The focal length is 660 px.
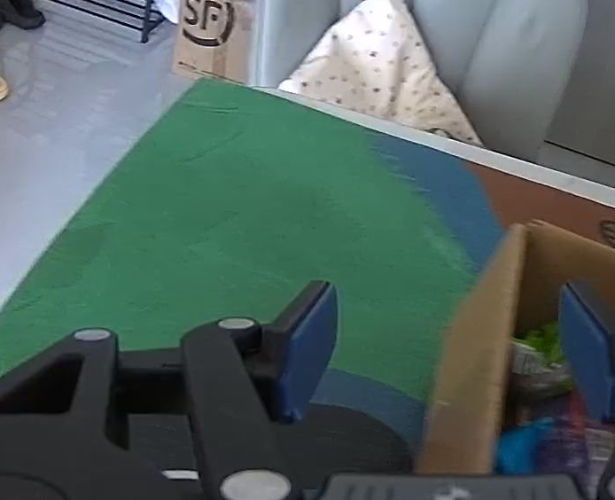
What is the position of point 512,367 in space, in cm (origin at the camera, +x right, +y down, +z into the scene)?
(8.6, 5.2, 27.2)

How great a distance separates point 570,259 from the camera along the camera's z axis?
0.26 meters

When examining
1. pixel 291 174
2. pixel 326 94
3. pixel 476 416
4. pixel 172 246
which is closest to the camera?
pixel 476 416

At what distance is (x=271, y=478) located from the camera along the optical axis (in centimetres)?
6.9

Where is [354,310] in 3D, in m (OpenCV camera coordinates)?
(0.024, 0.032, 0.351)

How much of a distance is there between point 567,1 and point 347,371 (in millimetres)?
697

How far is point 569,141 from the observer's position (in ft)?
6.39

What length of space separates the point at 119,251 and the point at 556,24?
70.7 centimetres

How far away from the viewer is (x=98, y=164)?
151.5 centimetres

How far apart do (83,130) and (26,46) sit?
0.44m

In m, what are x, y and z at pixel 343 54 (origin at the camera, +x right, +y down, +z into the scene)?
(0.039, -0.227, 0.747)

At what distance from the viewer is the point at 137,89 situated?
1756 millimetres

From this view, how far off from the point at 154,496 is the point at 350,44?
73.9 cm

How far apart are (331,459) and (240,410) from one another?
21.4 cm

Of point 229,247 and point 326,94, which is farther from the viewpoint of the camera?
point 326,94

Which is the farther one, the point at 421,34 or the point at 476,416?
the point at 421,34

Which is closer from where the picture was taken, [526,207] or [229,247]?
[229,247]

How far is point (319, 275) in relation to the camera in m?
0.37

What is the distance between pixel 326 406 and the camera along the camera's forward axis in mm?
303

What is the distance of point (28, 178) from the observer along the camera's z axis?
4.683ft

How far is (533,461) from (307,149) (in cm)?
27.5

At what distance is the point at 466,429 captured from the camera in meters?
0.21

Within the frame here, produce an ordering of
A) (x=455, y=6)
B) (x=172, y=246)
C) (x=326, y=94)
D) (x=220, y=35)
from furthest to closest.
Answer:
(x=220, y=35) → (x=455, y=6) → (x=326, y=94) → (x=172, y=246)
